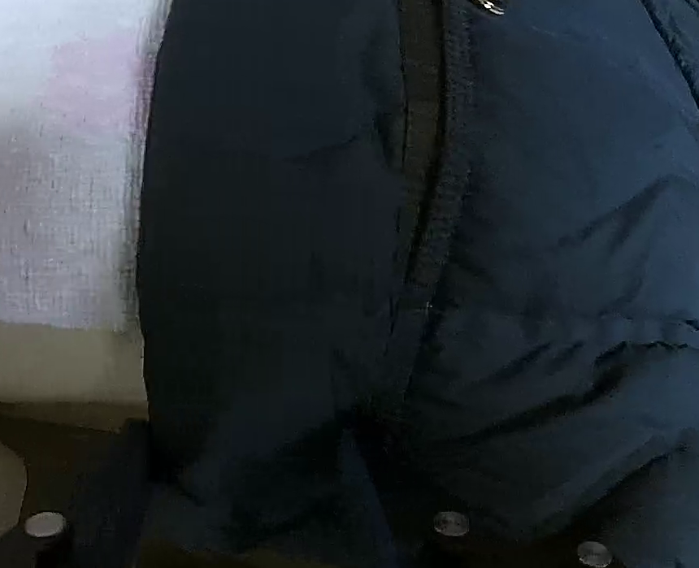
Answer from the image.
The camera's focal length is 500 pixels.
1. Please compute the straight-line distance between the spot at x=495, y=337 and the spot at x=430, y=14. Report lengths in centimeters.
9.0 centimeters.
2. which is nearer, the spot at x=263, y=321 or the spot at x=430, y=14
The spot at x=263, y=321.
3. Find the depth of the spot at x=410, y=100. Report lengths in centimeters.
11.9 centimeters.
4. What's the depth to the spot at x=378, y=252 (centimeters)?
11.1 centimeters.
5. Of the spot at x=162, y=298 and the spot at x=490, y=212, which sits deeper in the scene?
The spot at x=490, y=212.
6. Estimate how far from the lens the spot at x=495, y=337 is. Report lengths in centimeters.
12.3 centimeters.
